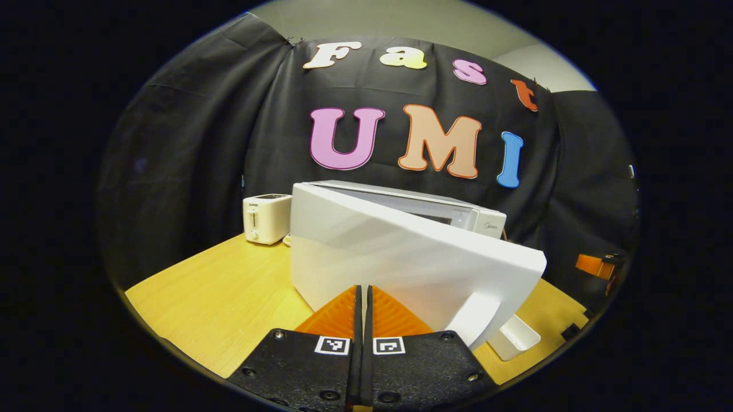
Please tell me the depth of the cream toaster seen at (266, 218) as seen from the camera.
Judging by eye, the cream toaster seen at (266, 218) is 488 mm from the camera.
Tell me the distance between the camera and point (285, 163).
Along the camera's viewing axis, point (285, 163) is 707 mm out.
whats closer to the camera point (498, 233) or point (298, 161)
Checking point (498, 233) against point (298, 161), the one with less depth is point (498, 233).
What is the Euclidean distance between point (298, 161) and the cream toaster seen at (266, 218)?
Between point (298, 161) and the cream toaster seen at (266, 218), the distance is 340 mm.
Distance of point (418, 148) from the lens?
Point (418, 148) lies at roughly 615 mm from the camera.
